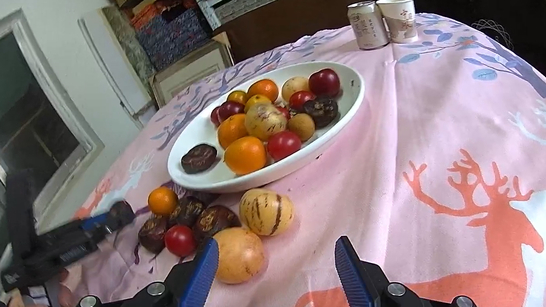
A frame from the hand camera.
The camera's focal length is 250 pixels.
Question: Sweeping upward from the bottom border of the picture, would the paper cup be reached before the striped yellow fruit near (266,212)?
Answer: no

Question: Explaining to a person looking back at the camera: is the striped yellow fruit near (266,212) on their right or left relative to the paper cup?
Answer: right

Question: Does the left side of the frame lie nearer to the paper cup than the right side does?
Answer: no

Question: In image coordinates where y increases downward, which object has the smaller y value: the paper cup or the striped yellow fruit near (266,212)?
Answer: the paper cup

